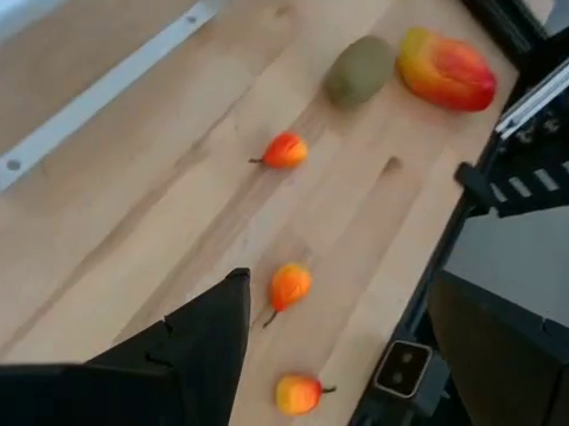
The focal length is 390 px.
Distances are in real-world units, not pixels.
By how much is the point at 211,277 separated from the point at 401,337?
17.6 centimetres

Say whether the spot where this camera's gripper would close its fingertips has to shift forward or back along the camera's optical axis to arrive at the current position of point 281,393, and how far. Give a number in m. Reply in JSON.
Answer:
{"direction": "forward", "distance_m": 0.161}

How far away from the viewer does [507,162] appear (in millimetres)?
584

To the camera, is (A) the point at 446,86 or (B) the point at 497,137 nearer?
(A) the point at 446,86

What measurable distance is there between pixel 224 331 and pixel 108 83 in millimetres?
252

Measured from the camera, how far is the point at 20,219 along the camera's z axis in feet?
0.788

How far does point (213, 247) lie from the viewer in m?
0.283

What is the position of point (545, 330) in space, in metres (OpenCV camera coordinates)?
(0.047, 0.021, 0.067)

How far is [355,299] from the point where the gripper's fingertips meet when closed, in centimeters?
22.4

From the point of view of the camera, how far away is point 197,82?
303 mm

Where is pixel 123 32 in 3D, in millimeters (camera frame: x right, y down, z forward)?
(-117, -132, 287)

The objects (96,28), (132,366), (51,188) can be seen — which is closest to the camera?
(132,366)

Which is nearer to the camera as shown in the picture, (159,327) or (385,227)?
(159,327)

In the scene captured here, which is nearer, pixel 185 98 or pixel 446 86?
pixel 185 98

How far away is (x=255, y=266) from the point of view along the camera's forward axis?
0.293 meters

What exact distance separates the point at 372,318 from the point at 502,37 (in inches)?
15.47

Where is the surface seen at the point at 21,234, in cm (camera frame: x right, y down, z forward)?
(-15.9, 1.3, 23.9)

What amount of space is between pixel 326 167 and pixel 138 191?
15.4cm

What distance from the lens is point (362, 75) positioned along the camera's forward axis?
0.318m

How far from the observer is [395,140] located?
374 millimetres

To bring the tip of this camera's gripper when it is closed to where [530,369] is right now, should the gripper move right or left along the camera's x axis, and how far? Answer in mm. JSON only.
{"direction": "right", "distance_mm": 27}

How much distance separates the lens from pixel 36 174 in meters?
0.248

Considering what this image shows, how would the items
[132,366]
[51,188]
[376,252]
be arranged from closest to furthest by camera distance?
[132,366] < [51,188] < [376,252]

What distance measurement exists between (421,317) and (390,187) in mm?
124

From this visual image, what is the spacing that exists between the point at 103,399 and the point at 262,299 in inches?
9.90

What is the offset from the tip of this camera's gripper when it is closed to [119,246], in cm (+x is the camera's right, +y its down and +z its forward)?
(-12.5, 0.2, 15.0)

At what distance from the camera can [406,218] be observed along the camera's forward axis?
0.360 metres
